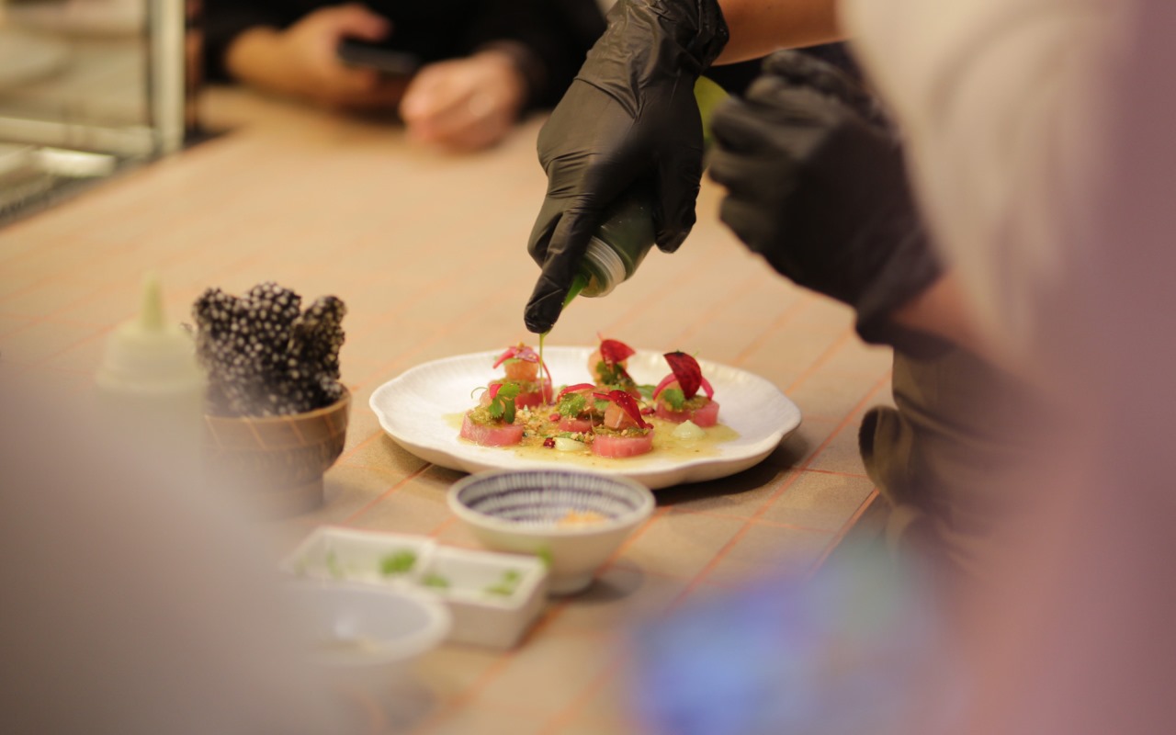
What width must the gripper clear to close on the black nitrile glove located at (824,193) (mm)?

97 mm

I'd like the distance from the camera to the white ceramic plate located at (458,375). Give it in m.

1.427 m

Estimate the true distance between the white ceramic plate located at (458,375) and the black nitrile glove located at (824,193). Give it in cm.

41.7 cm

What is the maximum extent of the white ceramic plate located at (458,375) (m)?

0.287 m

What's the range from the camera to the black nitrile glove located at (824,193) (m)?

1.084 m

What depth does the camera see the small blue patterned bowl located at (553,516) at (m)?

1.120 m

